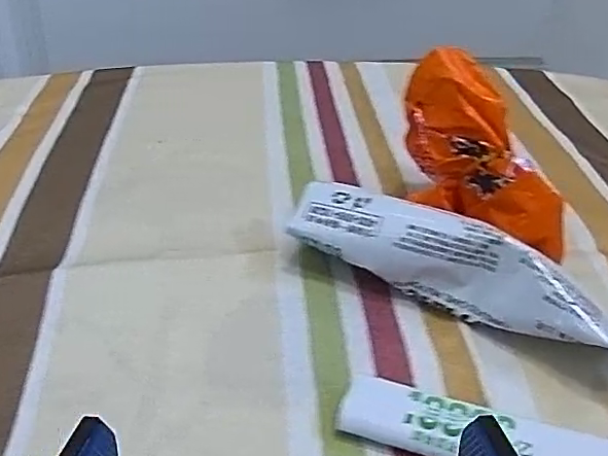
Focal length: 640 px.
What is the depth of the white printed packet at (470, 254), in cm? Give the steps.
Physical size ≈ 3.4 cm
Edges: (447, 310), (485, 222)
Size in the image = √((485 - 447)² + (310 - 222)²) = 96 px
Depth = focal length · physical size / size in the image = 640 · 3.4 / 96 = 22.7 cm
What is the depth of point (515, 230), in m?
0.223
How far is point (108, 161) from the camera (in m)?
0.310
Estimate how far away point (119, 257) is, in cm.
24.8
